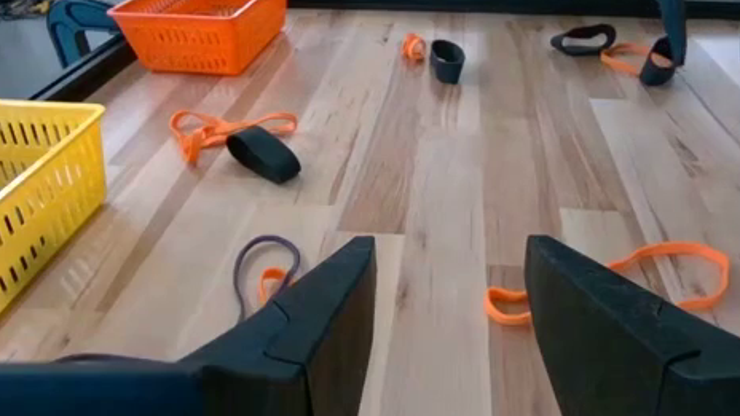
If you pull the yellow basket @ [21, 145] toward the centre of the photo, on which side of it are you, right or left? right
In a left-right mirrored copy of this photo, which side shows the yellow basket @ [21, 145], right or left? right
